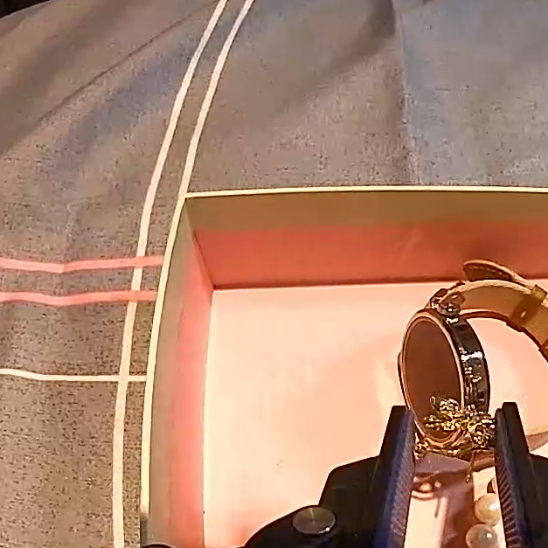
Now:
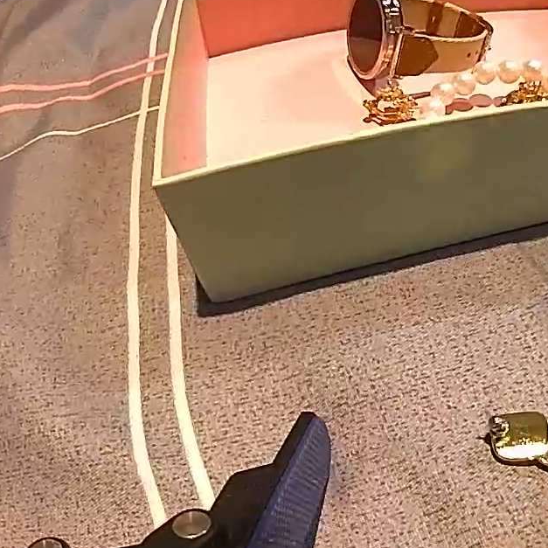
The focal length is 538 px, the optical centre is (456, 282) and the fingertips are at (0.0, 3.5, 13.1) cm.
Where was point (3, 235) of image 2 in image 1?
out of view
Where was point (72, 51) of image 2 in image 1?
[42, 205]
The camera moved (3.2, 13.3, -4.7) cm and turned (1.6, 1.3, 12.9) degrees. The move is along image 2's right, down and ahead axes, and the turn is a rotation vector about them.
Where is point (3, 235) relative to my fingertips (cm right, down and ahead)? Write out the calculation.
Same point in image 1: out of view, so can't triangulate
Depth by eye ≈ 14.5 cm
Right of the camera ≈ -16.7 cm
Down from the camera ≈ -1.7 cm
From the fingertips = (right, down, depth) - fingertips = (-16.7, -1.7, 14.5) - (0.0, 3.5, 13.1) = (-16.7, -5.2, 1.4) cm
Is that point where the fingertips would close? no
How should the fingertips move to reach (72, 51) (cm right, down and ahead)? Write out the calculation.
Same point in image 1: (42, 205)
Lens distortion: too large to triangulate
Depth by eye ≈ 20.9 cm
Right of the camera ≈ -20.1 cm
Down from the camera ≈ -12.1 cm
From the fingertips = (right, down, depth) - fingertips = (-20.1, -12.1, 20.9) - (0.0, 3.5, 13.1) = (-20.1, -15.6, 7.8) cm
Is that point where the fingertips would close? no
